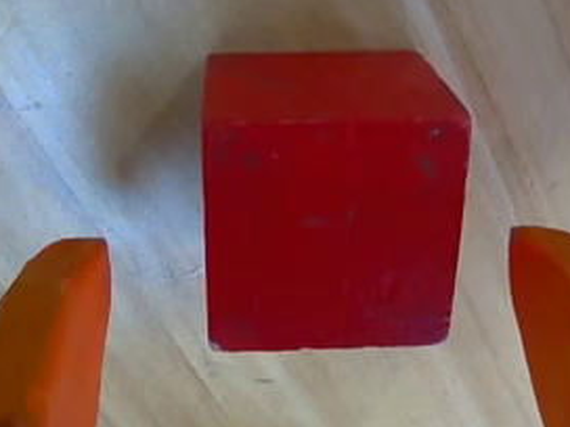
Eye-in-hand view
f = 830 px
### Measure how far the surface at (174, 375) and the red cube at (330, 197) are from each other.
Best guess: 0.080 metres.

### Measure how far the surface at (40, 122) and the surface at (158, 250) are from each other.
Best guess: 0.035 metres.

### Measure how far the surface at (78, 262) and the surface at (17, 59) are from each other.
Best guess: 0.048 metres.

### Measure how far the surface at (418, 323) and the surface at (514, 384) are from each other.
Best guess: 0.070 metres.

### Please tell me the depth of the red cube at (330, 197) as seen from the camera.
It's roughly 0.124 metres from the lens.

